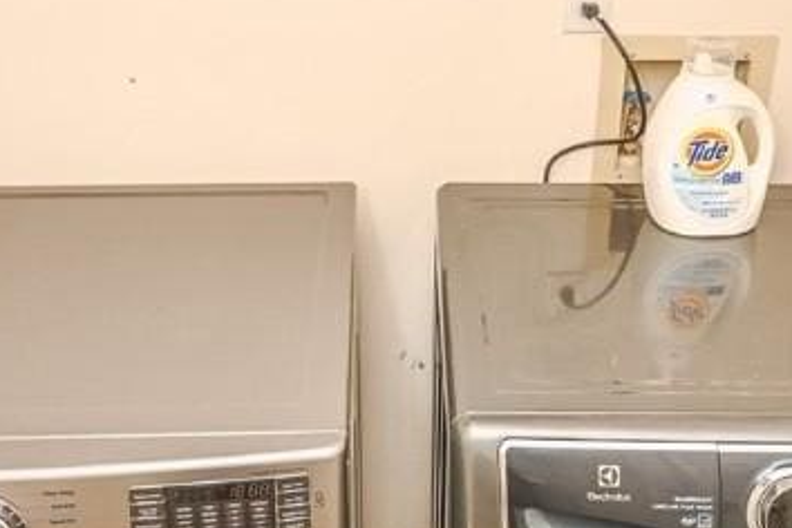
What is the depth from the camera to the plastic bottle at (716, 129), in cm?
135.2
